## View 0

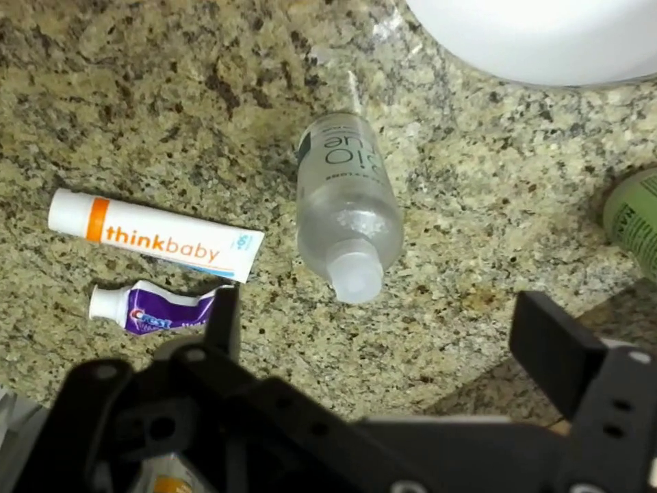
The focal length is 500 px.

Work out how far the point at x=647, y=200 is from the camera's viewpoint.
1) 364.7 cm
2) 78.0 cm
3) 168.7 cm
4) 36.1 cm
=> 4) 36.1 cm
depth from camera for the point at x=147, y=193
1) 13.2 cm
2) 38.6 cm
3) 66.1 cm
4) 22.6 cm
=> 2) 38.6 cm
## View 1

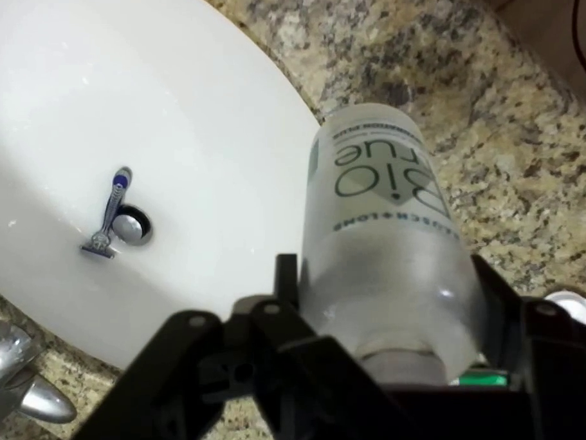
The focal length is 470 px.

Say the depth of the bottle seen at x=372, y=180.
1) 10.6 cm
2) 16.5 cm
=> 2) 16.5 cm
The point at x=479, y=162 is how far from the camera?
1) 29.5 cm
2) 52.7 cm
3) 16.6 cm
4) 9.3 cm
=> 1) 29.5 cm
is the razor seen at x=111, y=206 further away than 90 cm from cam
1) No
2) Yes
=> 1) No
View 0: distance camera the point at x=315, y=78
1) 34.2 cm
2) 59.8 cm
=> 1) 34.2 cm
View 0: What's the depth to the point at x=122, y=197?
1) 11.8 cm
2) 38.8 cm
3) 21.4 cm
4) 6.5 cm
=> 2) 38.8 cm
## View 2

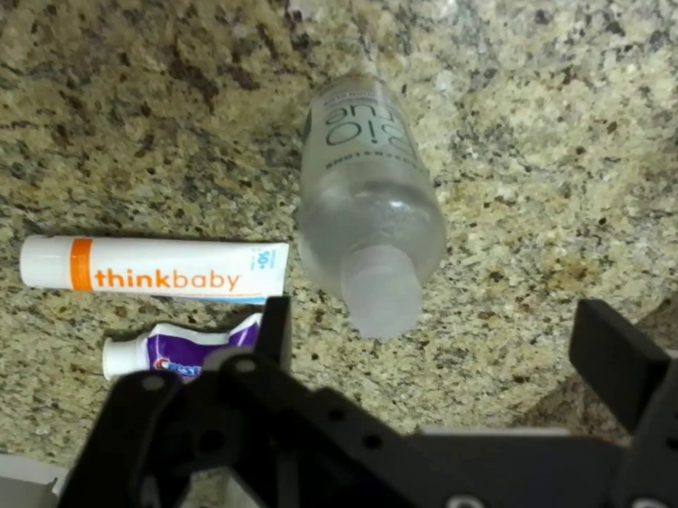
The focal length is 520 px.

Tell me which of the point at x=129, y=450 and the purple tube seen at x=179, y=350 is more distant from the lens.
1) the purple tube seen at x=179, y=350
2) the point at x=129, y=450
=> 1) the purple tube seen at x=179, y=350
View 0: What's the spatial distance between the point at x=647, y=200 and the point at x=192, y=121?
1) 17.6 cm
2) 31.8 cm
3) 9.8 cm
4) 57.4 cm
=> 2) 31.8 cm
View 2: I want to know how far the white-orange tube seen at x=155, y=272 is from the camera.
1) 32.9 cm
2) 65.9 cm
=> 1) 32.9 cm
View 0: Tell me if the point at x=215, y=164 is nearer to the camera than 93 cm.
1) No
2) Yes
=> 2) Yes
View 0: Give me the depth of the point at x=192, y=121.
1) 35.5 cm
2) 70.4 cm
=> 1) 35.5 cm
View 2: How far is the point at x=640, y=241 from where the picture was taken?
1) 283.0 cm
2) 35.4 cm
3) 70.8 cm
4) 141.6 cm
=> 2) 35.4 cm
